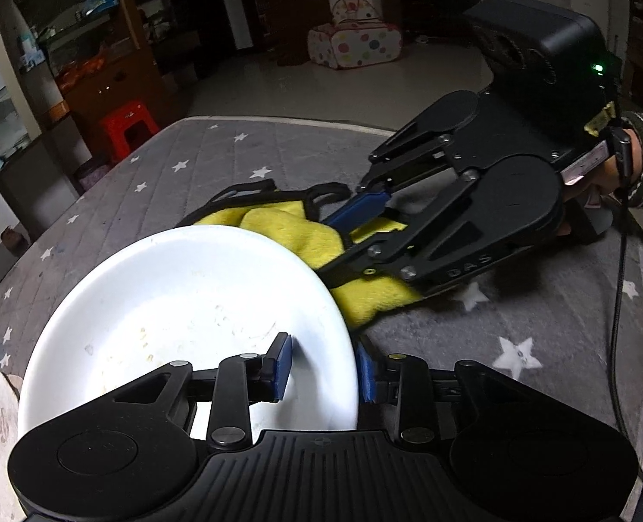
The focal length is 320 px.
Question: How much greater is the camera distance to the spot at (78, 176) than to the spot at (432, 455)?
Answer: 144.0 cm

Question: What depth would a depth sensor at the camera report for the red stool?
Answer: 158.1 cm

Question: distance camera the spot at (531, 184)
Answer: 11.3 cm

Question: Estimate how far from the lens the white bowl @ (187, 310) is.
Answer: 19.4 cm

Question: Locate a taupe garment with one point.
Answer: not in frame

